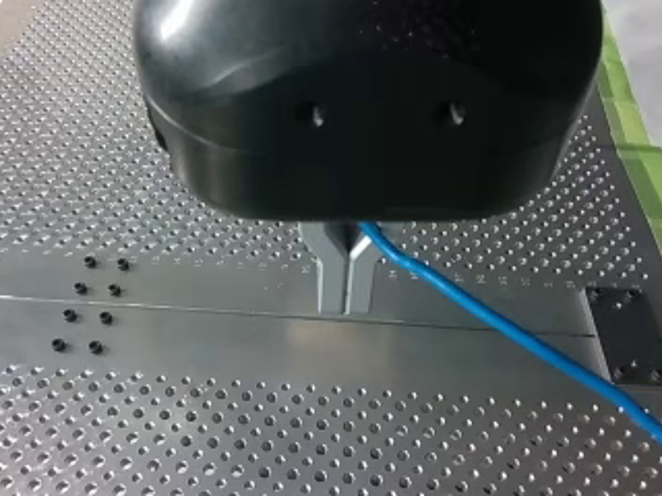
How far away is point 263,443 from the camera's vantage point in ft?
1.504

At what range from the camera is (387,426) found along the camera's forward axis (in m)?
0.474

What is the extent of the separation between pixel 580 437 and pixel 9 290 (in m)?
0.484

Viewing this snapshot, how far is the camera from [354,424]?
0.473 m

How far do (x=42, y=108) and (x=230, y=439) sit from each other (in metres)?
0.474

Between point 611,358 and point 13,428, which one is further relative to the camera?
point 611,358

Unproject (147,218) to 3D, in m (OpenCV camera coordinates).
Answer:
(-0.179, -0.029, 0.608)

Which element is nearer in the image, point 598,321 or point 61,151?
point 598,321

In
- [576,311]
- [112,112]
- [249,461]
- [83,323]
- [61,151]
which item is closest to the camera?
[249,461]

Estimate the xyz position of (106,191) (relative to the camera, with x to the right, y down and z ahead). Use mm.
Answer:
(-228, -58, 630)

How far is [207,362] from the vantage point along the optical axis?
0.501 meters

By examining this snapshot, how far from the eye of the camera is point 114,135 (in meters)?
0.690

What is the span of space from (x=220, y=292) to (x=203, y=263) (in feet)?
0.125

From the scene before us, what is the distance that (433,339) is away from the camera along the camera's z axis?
531 millimetres

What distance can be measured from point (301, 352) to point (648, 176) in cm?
43.3

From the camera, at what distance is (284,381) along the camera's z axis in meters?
0.495

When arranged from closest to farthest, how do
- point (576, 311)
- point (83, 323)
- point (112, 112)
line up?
point (83, 323)
point (576, 311)
point (112, 112)

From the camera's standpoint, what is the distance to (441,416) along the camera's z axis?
48.4cm

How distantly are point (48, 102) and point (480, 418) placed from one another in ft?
1.921

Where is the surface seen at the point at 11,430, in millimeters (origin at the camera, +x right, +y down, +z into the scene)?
(-236, 136, 452)

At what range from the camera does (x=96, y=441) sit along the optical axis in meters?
0.451

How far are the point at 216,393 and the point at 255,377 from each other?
0.110 ft

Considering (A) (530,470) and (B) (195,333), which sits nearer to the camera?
(A) (530,470)
